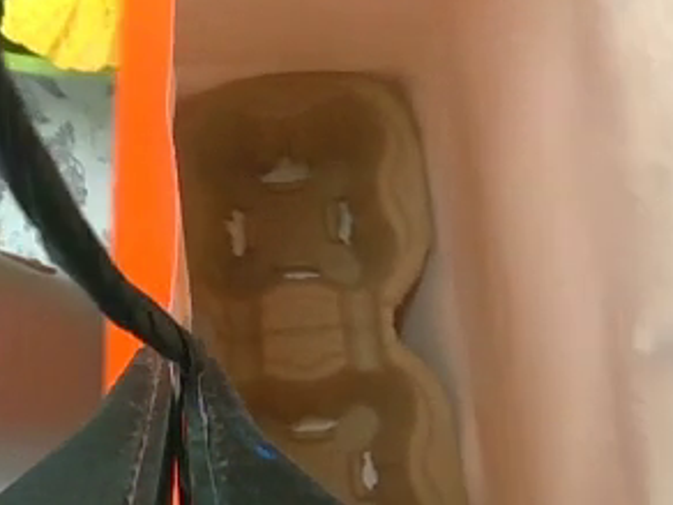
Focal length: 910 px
Prompt: How far back from the lens is pixel x=275, y=155?
Response: It's roughly 37.7 cm from the lens.

Prompt: distance from camera to pixel x=323, y=81?
Response: Looks like 36.7 cm.

Prompt: What distance is pixel x=344, y=201 from the camera at?
Response: Around 37.5 cm.

Prompt: I'm trying to figure out how much farther back pixel x=31, y=28 is than pixel x=625, y=153. Any idea?
Response: Pixel x=31, y=28 is 11.3 cm farther back.

Prompt: For my depth test, please say which of pixel x=448, y=3 and pixel x=598, y=360 is the farther object.
Response: Pixel x=448, y=3 is more distant.

Prompt: Kindly provide the distance between pixel x=448, y=3 and pixel x=275, y=155.
Response: It's about 9.6 cm.

Prompt: What is the true 3D distance from pixel x=625, y=153 to pixel x=323, y=81?
Response: About 14.3 cm, straight-line.

Prompt: Tell me how far it is between pixel x=598, y=360 and pixel x=344, y=201.
Response: 13.2 cm

